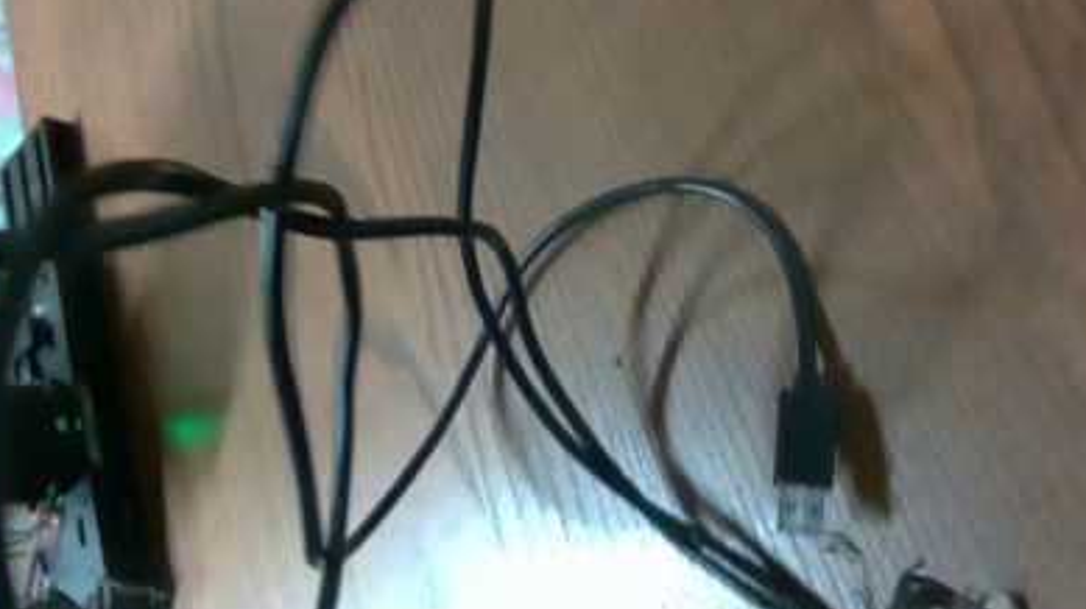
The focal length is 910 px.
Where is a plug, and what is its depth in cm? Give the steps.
Pixel: (805, 403)
Endpoints: (799, 533), (811, 382)
Size in the image = √((811 - 799)² + (533 - 382)²) = 151 px
True size ≈ 4.3 cm
Distance = focal length × true size / size in the image = 910 × 4.3 / 151 = 25.9 cm
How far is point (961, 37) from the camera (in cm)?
24.3
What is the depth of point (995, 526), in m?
0.226
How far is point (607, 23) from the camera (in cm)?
31.7
